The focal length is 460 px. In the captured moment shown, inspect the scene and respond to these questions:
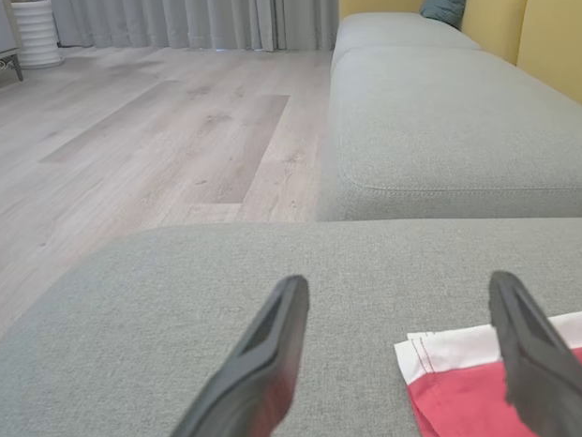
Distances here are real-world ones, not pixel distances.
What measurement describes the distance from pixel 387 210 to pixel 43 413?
1.434 feet

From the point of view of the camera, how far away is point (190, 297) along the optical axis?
37.1cm

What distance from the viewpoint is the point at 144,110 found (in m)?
2.255

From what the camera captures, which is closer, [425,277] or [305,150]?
[425,277]

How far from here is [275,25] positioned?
3.629 metres

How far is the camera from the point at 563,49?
1.115m

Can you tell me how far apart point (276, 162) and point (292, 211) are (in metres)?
0.379

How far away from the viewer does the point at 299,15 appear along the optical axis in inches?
141.83

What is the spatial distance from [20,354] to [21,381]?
1.35 inches

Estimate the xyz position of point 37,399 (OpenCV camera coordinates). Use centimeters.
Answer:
(-15.0, 11.0, 30.3)

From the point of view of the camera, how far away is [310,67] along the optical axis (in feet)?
10.155

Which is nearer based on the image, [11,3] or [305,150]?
[305,150]

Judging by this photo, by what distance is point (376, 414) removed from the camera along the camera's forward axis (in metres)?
0.245

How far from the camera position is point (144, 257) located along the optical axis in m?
0.446

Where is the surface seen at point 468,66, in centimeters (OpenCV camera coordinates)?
(46.9, -41.2, 118.0)

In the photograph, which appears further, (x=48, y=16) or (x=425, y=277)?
(x=48, y=16)

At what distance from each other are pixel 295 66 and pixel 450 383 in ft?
10.037

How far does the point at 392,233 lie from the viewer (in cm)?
43.7

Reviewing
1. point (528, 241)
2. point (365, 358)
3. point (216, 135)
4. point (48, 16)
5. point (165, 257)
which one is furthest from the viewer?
point (48, 16)

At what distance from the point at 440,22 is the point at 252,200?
1.475 meters

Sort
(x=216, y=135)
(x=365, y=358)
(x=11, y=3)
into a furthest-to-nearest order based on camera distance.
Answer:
1. (x=11, y=3)
2. (x=216, y=135)
3. (x=365, y=358)

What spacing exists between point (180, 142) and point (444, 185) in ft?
4.580

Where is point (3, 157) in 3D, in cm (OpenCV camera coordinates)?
(-96.2, -20.5, 180.0)
